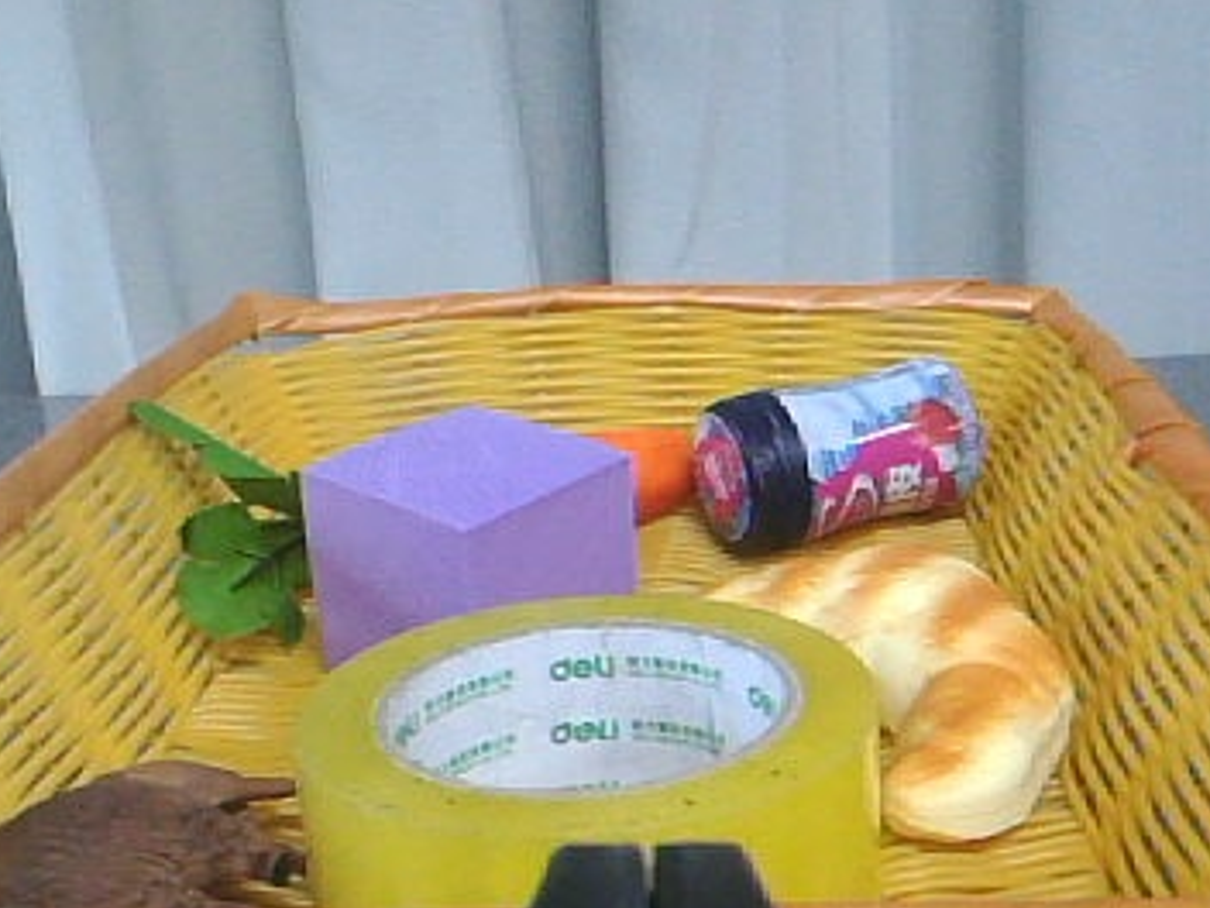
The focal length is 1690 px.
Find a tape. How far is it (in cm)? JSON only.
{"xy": [489, 741], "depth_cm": 35.0}
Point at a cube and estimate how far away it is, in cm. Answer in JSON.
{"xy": [465, 510], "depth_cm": 39.2}
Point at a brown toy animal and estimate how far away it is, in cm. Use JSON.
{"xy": [159, 837], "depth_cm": 31.1}
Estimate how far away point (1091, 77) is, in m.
0.667
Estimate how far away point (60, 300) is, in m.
0.715
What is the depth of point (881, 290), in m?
0.553
